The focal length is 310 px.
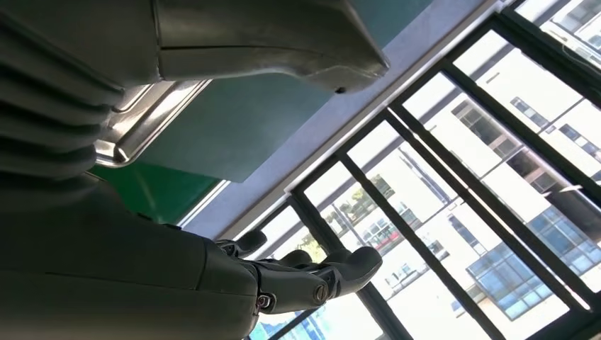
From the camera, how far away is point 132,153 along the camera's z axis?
1.167 feet

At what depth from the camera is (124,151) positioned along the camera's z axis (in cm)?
34.7
